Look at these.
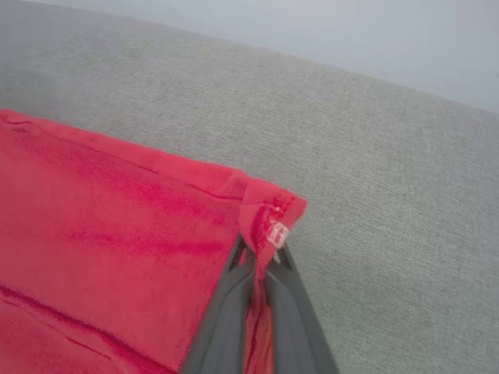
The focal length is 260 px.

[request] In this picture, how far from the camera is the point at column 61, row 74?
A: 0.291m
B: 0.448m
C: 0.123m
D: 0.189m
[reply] A
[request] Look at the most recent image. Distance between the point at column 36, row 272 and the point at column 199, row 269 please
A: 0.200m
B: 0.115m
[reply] B
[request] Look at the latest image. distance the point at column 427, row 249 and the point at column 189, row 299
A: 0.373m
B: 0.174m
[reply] B
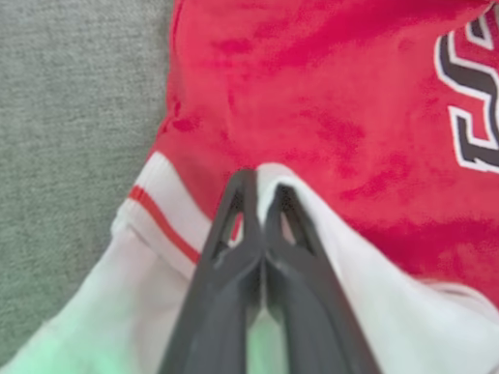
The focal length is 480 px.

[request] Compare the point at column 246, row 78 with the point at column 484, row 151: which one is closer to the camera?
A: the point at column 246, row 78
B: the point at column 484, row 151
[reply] A
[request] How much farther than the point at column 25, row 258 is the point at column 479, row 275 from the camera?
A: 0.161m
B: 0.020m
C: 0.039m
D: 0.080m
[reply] C
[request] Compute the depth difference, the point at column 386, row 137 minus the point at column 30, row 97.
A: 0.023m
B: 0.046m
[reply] A
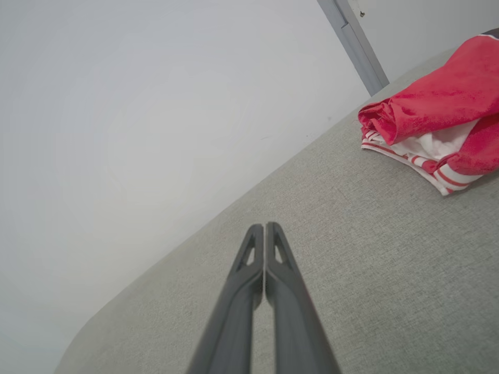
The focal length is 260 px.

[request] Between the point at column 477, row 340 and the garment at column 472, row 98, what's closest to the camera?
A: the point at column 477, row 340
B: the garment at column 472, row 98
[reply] A
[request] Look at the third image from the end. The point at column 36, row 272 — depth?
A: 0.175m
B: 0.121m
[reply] A
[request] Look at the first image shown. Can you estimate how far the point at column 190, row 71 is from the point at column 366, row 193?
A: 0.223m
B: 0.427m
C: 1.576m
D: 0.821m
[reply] A
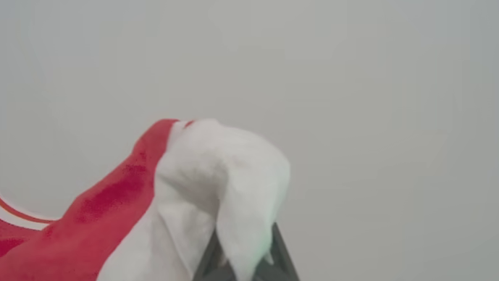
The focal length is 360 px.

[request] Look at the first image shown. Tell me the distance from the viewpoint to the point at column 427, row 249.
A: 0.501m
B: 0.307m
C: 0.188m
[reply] C
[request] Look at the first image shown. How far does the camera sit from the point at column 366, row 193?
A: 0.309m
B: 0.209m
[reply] B
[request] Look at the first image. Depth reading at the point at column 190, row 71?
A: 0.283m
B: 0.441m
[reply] A
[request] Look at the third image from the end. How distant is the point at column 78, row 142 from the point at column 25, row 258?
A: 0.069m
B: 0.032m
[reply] B
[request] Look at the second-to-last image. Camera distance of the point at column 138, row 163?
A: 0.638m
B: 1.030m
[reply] A
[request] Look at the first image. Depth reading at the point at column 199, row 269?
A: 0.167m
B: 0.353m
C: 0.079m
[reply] A
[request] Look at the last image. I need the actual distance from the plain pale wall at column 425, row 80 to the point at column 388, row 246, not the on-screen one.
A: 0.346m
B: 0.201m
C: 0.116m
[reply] B
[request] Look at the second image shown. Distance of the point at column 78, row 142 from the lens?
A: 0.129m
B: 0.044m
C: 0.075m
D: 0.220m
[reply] A
